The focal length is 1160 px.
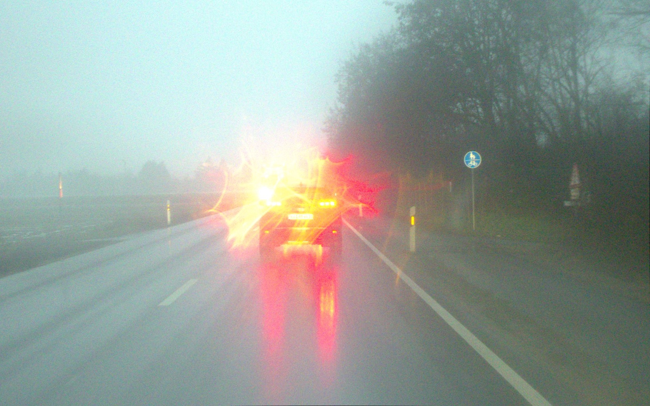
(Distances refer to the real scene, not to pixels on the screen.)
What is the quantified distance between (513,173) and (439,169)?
8.60 ft

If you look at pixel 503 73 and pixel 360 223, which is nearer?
pixel 360 223

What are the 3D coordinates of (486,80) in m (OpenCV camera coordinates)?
(6.90, -4.97, 48.97)

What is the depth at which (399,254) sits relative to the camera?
2330 centimetres

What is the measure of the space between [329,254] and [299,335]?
1.73 meters

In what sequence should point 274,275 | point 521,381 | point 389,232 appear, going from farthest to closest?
point 389,232
point 274,275
point 521,381

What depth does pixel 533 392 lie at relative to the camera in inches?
337

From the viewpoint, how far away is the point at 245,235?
23.3 m

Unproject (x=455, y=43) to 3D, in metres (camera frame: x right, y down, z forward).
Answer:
(5.59, -6.51, 48.93)

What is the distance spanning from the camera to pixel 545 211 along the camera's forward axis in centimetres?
4396

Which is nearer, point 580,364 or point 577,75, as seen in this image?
point 580,364

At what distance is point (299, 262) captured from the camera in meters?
23.4

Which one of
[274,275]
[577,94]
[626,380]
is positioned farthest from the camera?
[577,94]

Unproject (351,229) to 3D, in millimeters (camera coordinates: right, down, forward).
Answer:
(590, 625, 23448)

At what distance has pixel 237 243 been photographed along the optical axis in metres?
23.3

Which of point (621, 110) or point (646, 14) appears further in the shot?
point (646, 14)

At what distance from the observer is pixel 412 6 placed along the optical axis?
48.3 meters

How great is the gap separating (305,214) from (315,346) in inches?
104

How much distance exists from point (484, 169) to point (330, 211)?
61.4 feet

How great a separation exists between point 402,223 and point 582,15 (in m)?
6.71

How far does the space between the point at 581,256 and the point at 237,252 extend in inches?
365

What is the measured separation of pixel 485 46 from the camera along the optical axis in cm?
4864

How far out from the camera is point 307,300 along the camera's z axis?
76.5 feet
